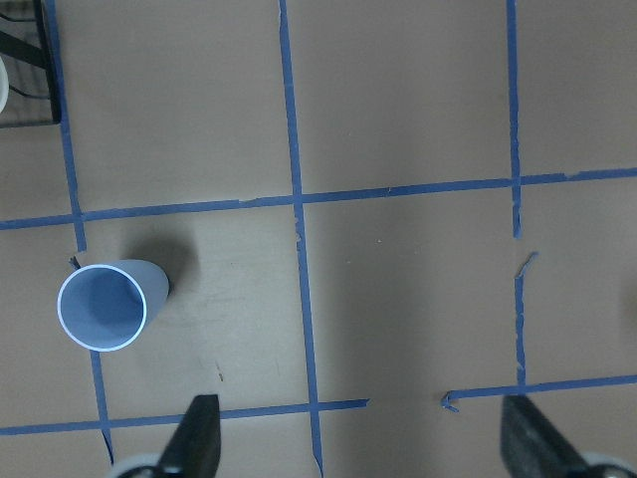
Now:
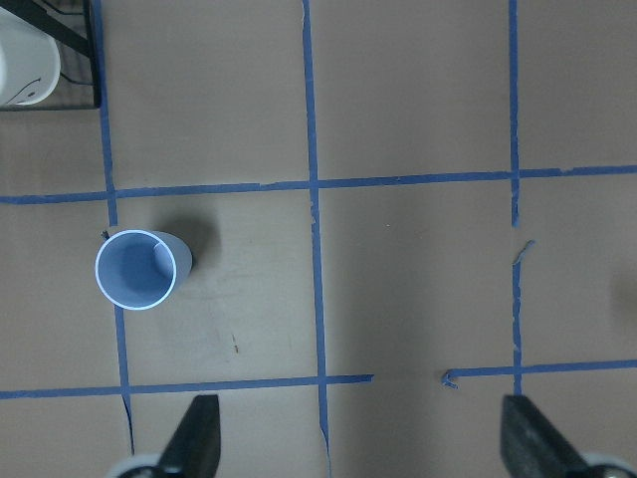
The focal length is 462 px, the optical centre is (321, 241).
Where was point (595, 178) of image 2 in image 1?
[603, 183]
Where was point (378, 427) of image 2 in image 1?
[375, 454]
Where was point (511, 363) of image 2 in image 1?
[514, 383]
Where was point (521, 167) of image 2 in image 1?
[522, 174]
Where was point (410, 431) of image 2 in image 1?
[409, 457]
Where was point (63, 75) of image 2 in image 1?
[16, 90]
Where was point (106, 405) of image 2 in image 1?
[84, 441]
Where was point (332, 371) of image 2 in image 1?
[325, 397]
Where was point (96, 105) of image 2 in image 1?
[55, 120]
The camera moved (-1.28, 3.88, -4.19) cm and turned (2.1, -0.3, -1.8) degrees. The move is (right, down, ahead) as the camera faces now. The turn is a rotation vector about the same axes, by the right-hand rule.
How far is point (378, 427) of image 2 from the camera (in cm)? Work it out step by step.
Match in image 1: (375, 454)
Lens distortion: small
Without the rotation = (375, 454) rotated by (-2.1, 0.3, 1.8) degrees = (371, 477)
Shift in y = 477 − 427 = 50 px
Pixels from centre = 477 − 241 = 236 px
Depth = (focal length × move down − pixels from centre × move ahead) ÷ shift = (462 × 3.88 − 236 × (-4.19)) ÷ 50 = (1792.56 − (-988.84)) ÷ 50 = 2781.4 ÷ 50 = 55.6 cm
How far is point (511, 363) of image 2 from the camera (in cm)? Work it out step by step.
Match in image 1: (514, 383)
Lens distortion: small
Without the rotation = (514, 383) rotated by (-2.1, 0.3, 1.8) degrees = (514, 408)
Shift in y = 408 − 363 = 45 px
Pixels from centre = 408 − 241 = 167 px
Depth = (focal length × move down − pixels from centre × move ahead) ÷ shift = (462 × 3.88 − 167 × (-4.19)) ÷ 45 = (1792.56 − (-699.73)) ÷ 45 = 2492.29 ÷ 45 = 55.4 cm
